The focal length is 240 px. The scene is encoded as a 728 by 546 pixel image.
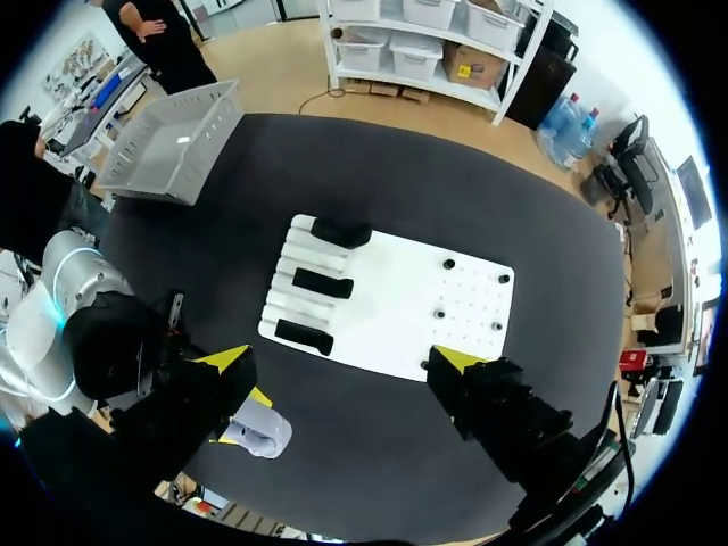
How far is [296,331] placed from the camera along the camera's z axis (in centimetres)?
24.1

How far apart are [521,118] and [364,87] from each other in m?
1.153

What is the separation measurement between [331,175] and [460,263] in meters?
0.204

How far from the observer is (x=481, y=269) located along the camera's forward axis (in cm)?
26.5

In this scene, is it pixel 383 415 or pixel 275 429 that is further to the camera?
pixel 383 415

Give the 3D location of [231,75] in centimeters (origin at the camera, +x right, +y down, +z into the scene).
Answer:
(-114.0, -183.3, 156.1)

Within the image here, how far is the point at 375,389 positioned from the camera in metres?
0.249

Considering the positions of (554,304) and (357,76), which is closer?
(554,304)

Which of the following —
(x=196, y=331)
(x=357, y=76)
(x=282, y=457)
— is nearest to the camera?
(x=282, y=457)

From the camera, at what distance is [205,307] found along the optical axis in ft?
0.934

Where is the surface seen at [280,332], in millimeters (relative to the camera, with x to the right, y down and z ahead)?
(-73, 71, 241)

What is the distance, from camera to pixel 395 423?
0.237 metres

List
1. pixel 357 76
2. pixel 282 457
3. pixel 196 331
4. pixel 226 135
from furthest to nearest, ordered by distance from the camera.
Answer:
1. pixel 357 76
2. pixel 226 135
3. pixel 196 331
4. pixel 282 457

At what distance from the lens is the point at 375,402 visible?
24.5 centimetres

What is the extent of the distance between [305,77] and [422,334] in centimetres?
199.0

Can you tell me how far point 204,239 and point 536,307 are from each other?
0.482 metres

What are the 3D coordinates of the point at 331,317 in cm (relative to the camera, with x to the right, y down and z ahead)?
(-2.0, 5.9, 26.6)

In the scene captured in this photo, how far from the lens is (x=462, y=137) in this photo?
47.34 inches

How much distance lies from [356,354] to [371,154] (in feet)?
0.879

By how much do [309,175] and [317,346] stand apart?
0.739ft

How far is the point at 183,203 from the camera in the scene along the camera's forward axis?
1.031 ft

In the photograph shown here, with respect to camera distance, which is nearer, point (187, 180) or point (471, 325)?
point (471, 325)

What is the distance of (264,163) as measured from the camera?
330 millimetres
